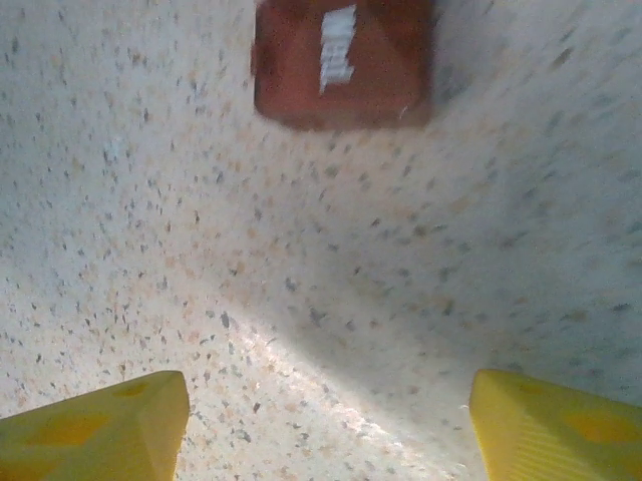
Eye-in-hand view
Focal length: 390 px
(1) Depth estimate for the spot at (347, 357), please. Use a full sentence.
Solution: The picture puts the spot at (347, 357) at a depth of 11.2 centimetres.
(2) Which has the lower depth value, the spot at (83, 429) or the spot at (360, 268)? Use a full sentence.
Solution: Of the spot at (83, 429) and the spot at (360, 268), the shallower in depth is the spot at (83, 429).
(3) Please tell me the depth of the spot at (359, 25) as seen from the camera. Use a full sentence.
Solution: The estimated depth of the spot at (359, 25) from the camera is 8.3 centimetres.
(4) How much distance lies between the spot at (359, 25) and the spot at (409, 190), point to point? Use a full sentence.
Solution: The Euclidean distance from the spot at (359, 25) to the spot at (409, 190) measures 4.0 centimetres.
